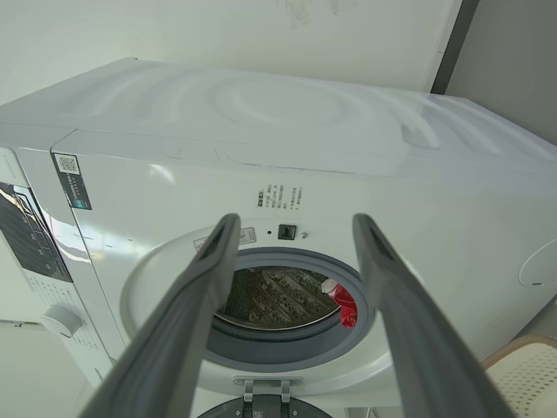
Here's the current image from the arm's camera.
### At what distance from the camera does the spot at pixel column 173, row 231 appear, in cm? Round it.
34 centimeters

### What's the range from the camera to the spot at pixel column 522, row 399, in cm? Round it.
48 centimeters

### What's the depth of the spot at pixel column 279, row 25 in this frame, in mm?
745 millimeters

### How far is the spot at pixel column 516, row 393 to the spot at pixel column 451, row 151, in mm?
451 millimeters

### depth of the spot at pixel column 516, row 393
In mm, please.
471 millimeters

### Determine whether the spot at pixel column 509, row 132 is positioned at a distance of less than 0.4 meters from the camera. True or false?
false

